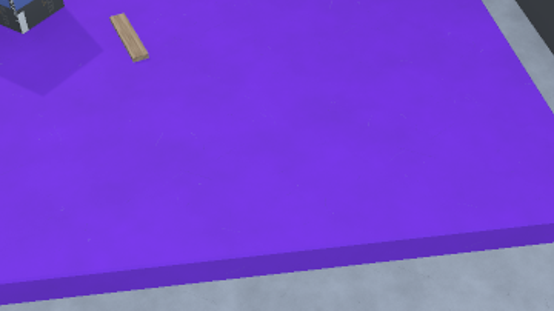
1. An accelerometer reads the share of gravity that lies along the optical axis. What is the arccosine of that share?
45 degrees
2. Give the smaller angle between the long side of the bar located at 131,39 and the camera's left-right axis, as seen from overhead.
64 degrees
